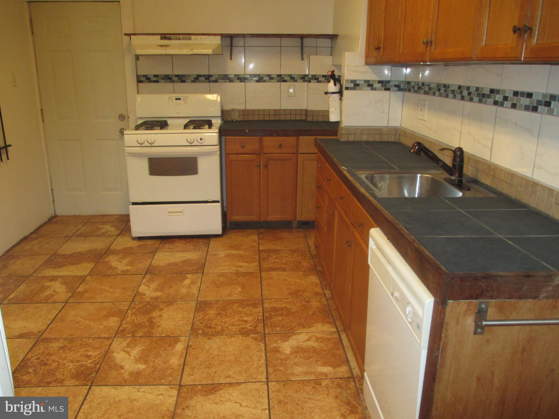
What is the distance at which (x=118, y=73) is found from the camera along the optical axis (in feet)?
13.2

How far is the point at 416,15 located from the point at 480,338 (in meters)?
1.61

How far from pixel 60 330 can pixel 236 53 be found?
2711 millimetres

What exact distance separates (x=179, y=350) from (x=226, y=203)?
75.4 inches

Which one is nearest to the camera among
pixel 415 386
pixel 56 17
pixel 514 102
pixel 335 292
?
pixel 415 386

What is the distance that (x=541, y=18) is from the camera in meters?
1.25

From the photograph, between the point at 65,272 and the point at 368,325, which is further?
the point at 65,272

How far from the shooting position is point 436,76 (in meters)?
2.62

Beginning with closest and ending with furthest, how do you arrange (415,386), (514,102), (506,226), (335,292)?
(415,386)
(506,226)
(514,102)
(335,292)

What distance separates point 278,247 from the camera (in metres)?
3.60

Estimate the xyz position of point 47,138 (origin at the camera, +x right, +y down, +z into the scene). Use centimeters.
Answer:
(-213, -65, 413)

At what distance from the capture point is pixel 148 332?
8.00 feet

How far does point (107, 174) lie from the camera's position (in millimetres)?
4277

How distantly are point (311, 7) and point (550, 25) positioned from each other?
10.1 feet

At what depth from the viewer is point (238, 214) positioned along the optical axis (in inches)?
153

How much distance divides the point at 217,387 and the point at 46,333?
105 cm

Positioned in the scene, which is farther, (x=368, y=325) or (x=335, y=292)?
(x=335, y=292)

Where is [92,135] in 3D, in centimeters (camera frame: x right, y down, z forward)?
(-173, -68, 416)

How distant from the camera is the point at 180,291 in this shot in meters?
2.88

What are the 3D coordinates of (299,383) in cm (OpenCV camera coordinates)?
(9, 79, 204)

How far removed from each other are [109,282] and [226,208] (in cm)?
123

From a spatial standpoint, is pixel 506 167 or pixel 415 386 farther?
pixel 506 167

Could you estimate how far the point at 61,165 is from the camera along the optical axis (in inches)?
166
